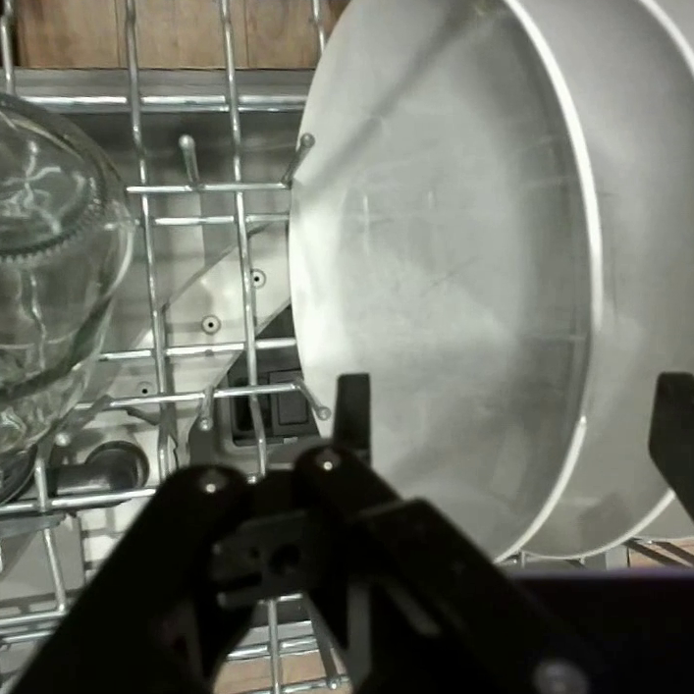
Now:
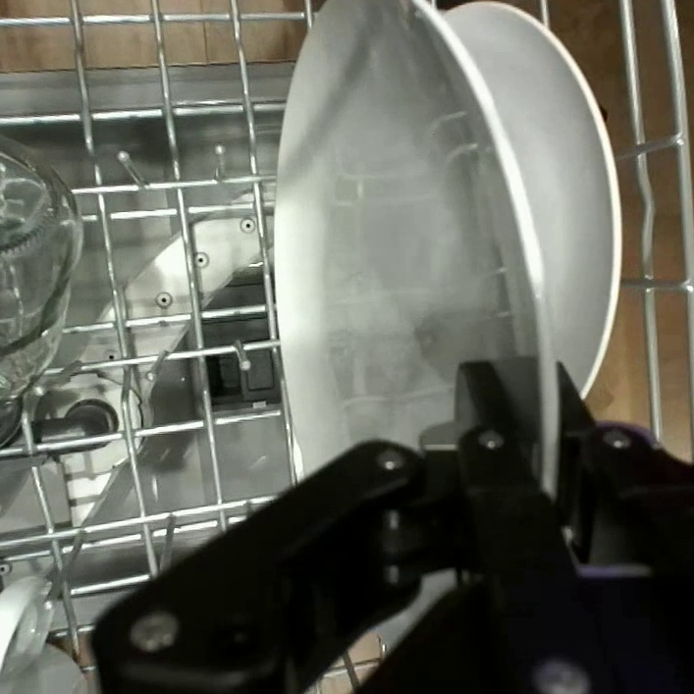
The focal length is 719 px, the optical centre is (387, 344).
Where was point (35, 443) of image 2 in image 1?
[50, 497]
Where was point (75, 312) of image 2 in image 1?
[111, 339]
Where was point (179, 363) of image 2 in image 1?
[224, 401]
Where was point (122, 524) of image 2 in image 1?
hidden
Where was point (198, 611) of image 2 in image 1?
on the gripper
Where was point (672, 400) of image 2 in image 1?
out of view
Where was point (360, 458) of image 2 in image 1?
on the gripper
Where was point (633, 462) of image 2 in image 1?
on the gripper
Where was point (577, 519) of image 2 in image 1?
on the gripper
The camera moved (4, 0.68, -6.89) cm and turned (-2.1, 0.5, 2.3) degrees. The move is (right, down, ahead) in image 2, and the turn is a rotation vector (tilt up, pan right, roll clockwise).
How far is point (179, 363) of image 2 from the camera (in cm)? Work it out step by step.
In image 1: (224, 401)
Lens distortion: small
Without the rotation = (224, 401) rotated by (2.1, -0.5, -2.3) degrees = (220, 381)
Shift in x = 220 - 179 = 41 px
Pixels from centre = 220 - 387 = -167 px
Depth = (focal length * move right - pixels from centre * move ahead) / shift = (719 * 4 - (-167) * (-6.89)) / 41 = (2876 - 1150.63) / 41 = 1725.37 / 41 = 42.1 cm
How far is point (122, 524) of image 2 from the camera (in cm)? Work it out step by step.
In image 1: hidden, so can't triangulate
Depth ≈ 37.3 cm
